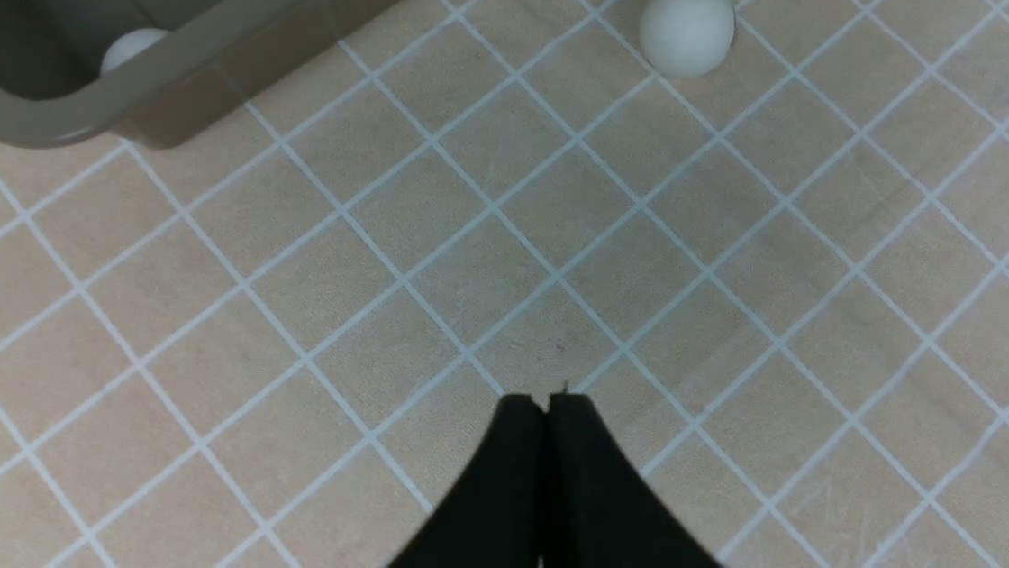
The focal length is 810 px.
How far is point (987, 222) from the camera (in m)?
0.35
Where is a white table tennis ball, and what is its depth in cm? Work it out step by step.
Pixel: (689, 12)
Opposite edges: (640, 27), (733, 27)
Span in pixels = 733 - 640 = 93 px
Actual span ≈ 3.8 cm
Depth = focal length · actual span / span in pixels = 810 · 3.8 / 93 = 33.1 cm
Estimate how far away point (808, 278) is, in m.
0.34
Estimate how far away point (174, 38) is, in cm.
25.1
